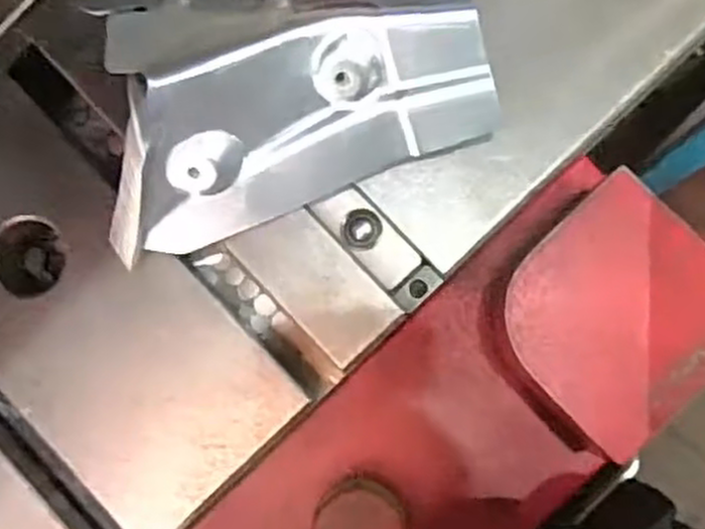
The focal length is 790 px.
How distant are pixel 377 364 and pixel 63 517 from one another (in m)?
0.21

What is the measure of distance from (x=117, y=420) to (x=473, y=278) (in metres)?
0.24

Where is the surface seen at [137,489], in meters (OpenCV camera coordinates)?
(-0.121, 0.126, 0.442)

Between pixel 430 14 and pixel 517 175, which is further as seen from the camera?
pixel 517 175

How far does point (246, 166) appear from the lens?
42.6cm

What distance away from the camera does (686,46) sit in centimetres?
44.8

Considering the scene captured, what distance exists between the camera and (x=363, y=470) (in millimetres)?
507

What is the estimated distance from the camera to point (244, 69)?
39.8 cm

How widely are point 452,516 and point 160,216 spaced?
0.27 m

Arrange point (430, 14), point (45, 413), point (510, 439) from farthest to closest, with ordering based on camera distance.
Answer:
point (510, 439) > point (45, 413) > point (430, 14)

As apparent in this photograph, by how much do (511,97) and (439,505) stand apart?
258 millimetres

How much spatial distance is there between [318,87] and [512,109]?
4.65 inches

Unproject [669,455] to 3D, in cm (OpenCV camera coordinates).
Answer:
(53.0, 32.0, 131.0)

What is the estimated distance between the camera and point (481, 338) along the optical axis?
52.1 centimetres

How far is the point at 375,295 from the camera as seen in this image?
0.45 meters

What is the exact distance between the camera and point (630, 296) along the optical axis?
0.43m

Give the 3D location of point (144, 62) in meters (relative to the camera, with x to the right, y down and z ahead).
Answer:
(-0.100, -0.097, 0.386)

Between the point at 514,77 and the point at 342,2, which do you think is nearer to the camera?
the point at 342,2

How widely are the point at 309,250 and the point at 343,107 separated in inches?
3.25

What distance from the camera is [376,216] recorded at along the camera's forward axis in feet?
1.49

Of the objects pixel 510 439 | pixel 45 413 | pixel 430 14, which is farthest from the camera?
pixel 510 439

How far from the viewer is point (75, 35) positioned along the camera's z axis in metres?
0.49

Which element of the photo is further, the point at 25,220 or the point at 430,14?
the point at 25,220
